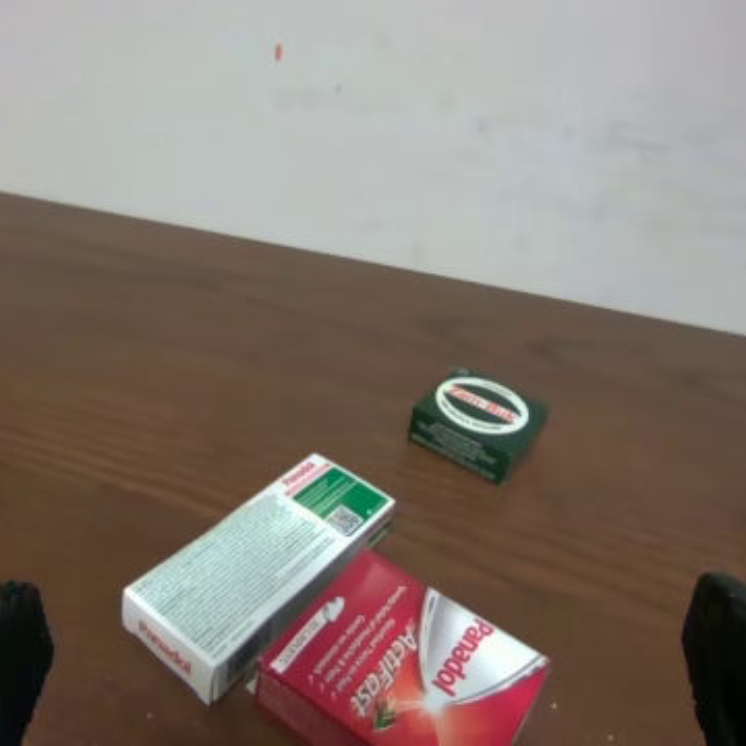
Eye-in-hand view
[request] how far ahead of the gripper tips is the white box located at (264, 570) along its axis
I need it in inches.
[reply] about 5.6 in
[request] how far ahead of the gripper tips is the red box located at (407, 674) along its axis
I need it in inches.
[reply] about 3.9 in
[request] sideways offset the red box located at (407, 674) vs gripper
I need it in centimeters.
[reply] 2.1 cm right
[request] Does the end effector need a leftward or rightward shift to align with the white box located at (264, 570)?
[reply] left
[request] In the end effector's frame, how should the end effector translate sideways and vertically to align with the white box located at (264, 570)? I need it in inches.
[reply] 1.4 in left; 4.8 in down
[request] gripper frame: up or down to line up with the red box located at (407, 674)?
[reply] down
